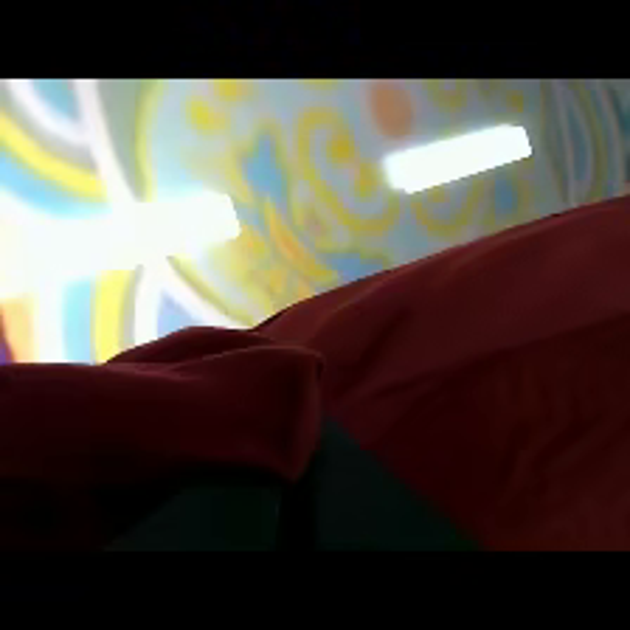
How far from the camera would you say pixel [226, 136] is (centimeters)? About 34.7cm from the camera.
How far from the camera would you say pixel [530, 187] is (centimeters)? Depth: 49.4cm.
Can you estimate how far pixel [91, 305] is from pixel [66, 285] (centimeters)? roughly 1.3cm
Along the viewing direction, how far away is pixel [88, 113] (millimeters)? I'd say 303mm.
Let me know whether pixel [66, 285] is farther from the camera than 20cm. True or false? True
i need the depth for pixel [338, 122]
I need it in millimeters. Looks like 396mm.
